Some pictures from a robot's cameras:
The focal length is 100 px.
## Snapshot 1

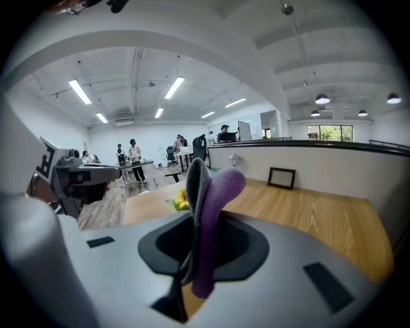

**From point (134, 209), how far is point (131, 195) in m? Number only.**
2.46

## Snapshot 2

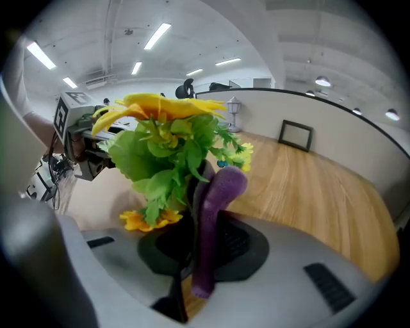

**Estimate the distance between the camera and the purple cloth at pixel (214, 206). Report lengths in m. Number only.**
0.09

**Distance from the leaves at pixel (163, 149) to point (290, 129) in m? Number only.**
0.53

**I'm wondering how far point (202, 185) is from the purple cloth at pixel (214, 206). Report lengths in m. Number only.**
0.02

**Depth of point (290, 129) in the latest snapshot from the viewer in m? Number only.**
0.35

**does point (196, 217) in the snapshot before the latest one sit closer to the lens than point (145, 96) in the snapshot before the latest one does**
Yes.

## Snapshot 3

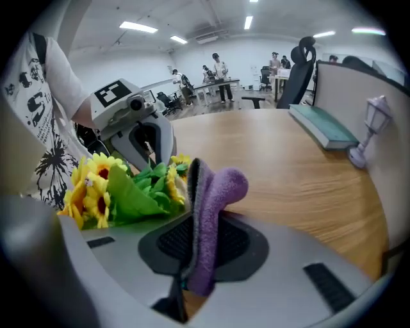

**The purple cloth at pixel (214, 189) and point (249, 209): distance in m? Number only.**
0.09

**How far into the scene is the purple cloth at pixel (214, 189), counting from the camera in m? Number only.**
0.09

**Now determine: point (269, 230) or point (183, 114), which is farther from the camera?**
point (183, 114)

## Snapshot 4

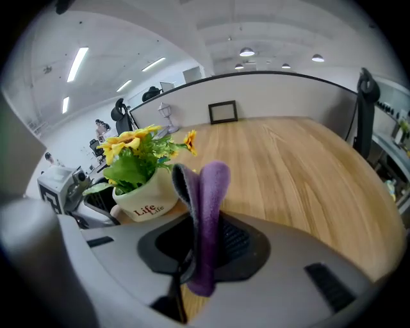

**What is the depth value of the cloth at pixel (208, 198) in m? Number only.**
0.09

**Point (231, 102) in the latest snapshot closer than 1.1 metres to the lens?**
Yes.

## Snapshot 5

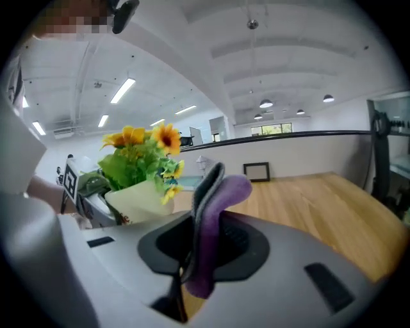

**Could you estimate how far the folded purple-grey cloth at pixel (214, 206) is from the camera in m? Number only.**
0.09

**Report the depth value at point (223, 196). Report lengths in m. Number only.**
0.09

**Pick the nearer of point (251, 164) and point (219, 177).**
point (219, 177)

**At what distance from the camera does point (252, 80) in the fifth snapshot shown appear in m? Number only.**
2.93

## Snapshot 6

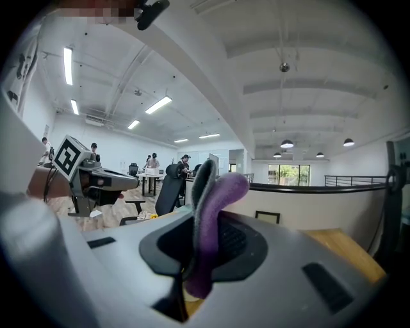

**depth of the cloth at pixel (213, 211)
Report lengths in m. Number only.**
0.08

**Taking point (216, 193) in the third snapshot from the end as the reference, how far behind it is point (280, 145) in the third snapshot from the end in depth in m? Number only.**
0.15

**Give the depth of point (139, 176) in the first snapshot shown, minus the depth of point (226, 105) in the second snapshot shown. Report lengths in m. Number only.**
2.65

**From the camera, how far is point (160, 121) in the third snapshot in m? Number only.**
0.14

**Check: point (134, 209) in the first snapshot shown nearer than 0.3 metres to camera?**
No.

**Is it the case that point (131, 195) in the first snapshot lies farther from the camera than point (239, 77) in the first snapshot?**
Yes.

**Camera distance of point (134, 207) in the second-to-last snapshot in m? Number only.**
0.11

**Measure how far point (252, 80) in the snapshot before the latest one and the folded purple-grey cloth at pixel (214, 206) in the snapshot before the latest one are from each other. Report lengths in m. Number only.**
4.77

